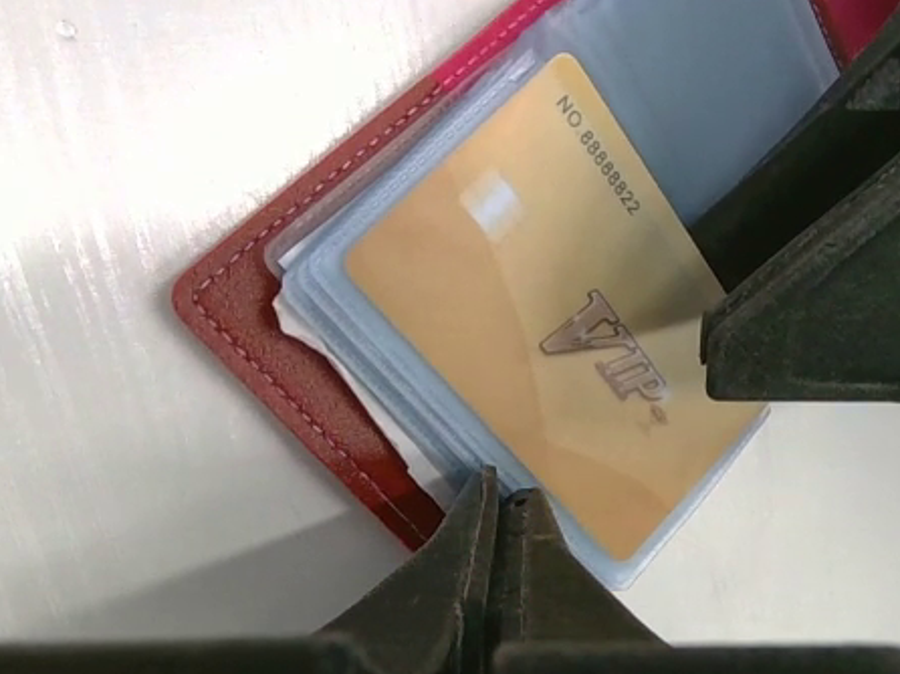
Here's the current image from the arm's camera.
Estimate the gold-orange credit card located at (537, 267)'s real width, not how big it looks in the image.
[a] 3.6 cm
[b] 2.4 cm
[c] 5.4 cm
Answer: c
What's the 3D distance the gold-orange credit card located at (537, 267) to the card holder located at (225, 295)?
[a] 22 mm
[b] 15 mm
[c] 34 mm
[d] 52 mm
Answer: d
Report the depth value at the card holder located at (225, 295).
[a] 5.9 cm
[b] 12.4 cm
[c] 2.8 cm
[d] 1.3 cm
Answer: b
